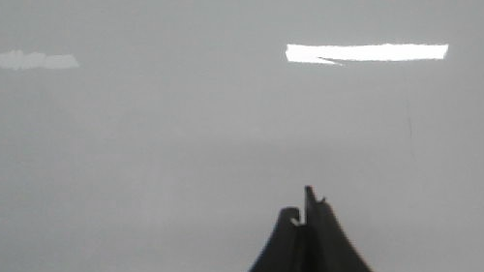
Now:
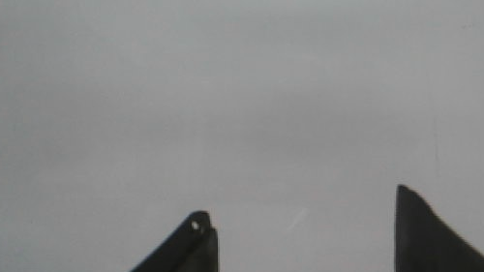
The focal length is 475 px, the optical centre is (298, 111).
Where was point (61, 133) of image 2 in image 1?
[6, 110]
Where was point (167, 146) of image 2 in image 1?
[121, 124]
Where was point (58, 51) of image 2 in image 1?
[16, 22]
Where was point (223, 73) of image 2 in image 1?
[186, 43]
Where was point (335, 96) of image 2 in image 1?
[302, 67]
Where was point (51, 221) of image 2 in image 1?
out of view
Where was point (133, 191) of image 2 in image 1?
[77, 177]
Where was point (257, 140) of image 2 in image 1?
[218, 117]
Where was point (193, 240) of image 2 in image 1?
on the gripper
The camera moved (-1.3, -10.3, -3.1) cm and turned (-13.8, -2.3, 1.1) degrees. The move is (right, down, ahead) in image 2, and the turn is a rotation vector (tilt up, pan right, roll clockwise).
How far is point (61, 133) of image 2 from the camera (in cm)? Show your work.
In image 1: (6, 110)
Lens distortion: small
With the camera's turn undone = (6, 110) rotated by (13.8, 2.3, -1.1) degrees = (23, 0)
Shift in y = 0 - 133 = -133 px
Pixels from centre = 0 - 111 = -111 px
Depth = (focal length * move down - pixels from centre * move ahead) / shift = (475 * (-10.3) - (-111) * (-3.1)) / (-133) = (-4892.5 - 344.1) / (-133) = -5236.6 / (-133) = 39.4 cm
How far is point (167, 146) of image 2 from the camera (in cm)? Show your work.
In image 1: (121, 124)
Lens distortion: small
With the camera's turn undone = (121, 124) rotated by (13.8, 2.3, -1.1) degrees = (138, 12)
Shift in y = 12 - 146 = -134 px
Pixels from centre = 12 - 111 = -99 px
Depth = (focal length * move down - pixels from centre * move ahead) / shift = (475 * (-10.3) - (-99) * (-3.1)) / (-134) = (-4892.5 - 306.9) / (-134) = -5199.4 / (-134) = 38.8 cm
